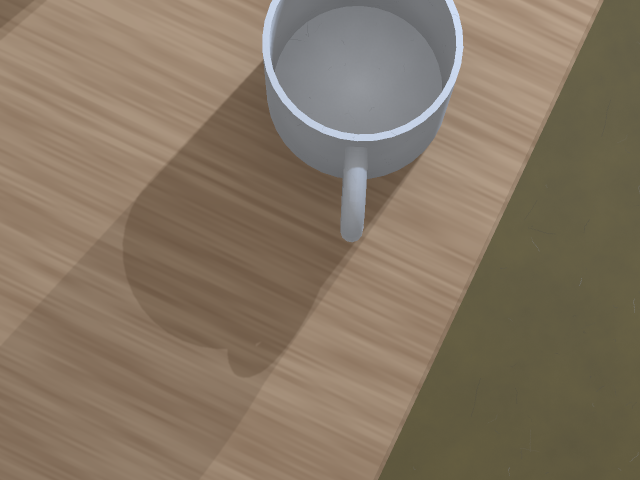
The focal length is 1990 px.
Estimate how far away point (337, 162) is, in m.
0.895
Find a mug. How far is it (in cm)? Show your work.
Pixel: (360, 85)
Endpoints: (272, 121), (442, 121)
Span in the image = 442 − 272 = 170 px
Real span ≈ 8.0 cm
Depth = focal length × real span ÷ span in the image = 1990 × 8.0 ÷ 170 = 93.6 cm
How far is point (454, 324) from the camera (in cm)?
184.5
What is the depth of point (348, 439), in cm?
91.5
